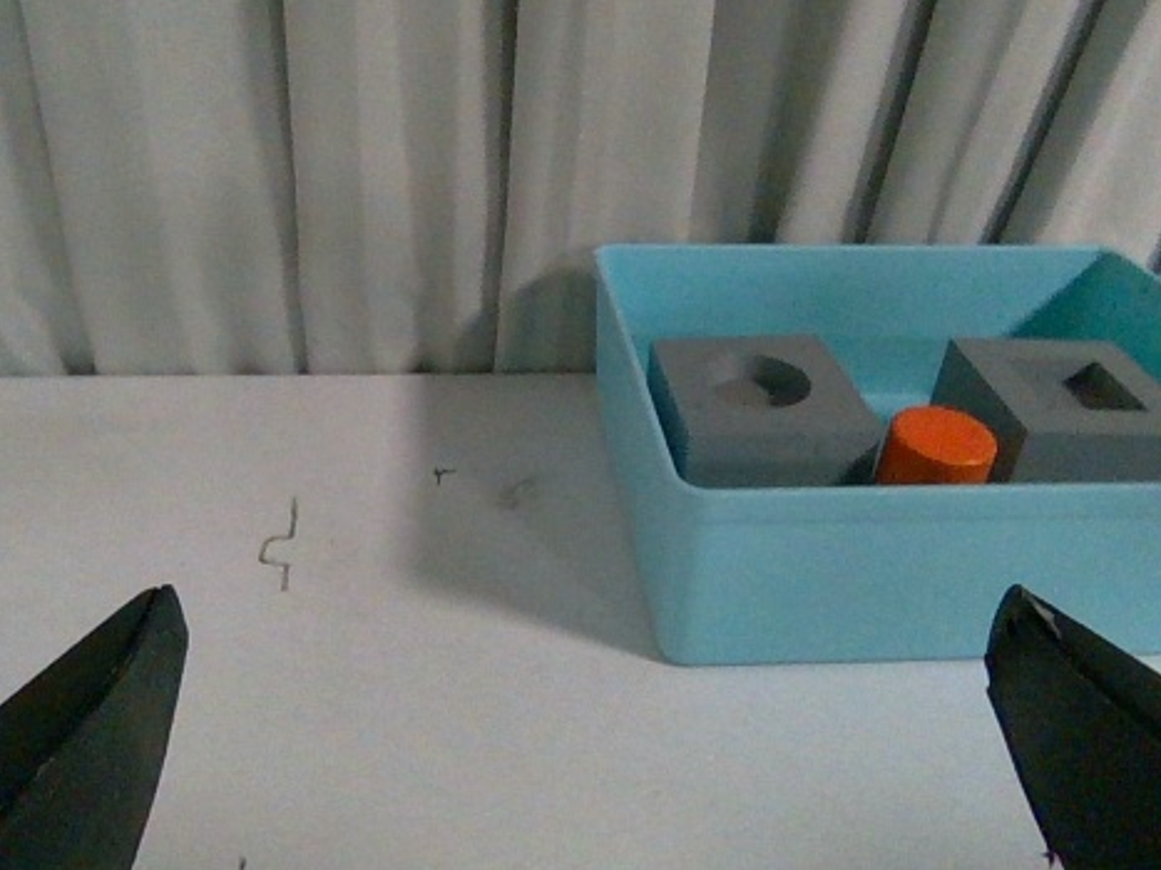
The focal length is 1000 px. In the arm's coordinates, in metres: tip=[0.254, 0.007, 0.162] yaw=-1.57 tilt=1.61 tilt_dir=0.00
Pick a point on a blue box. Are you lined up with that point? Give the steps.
Blue box: at (926, 563)
Spot straight below the gripper: below the picture
Gap right in the picture ≈ 0.182 m
Gap up in the picture ≈ 0.243 m
Picture right, in the arm's axes = (cos(yaw), sin(yaw)) = (cos(-1.57), sin(-1.57)) = (0.001, -1.000)
Picture up, in the arm's axes = (-sin(yaw), cos(yaw)) = (1.000, 0.001)
Move = gap right * picture right + gap up * picture up = 0.182 * (0.001, -1.000) + 0.243 * (1.000, 0.001) = (0.243, -0.182) m
Target = tip + move = (0.254, 0.007) + (0.243, -0.182) = (0.497, -0.175) m
Distance to move = sqrt(0.243^2 + (-0.182)^2) = 0.304 m
Lined up (within 0.02 m)? 0.304 >= 0.02, so no
